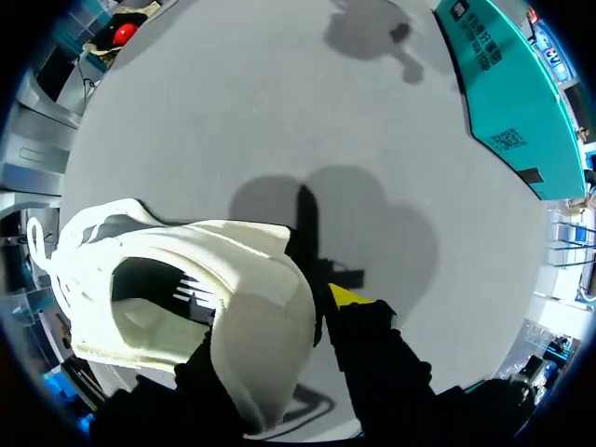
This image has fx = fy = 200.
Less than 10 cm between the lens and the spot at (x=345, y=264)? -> No
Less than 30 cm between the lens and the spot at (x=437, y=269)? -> Yes
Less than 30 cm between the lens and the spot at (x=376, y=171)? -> Yes
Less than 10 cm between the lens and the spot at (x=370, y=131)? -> No
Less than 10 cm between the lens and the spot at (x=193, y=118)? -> No
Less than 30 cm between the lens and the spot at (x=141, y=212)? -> Yes
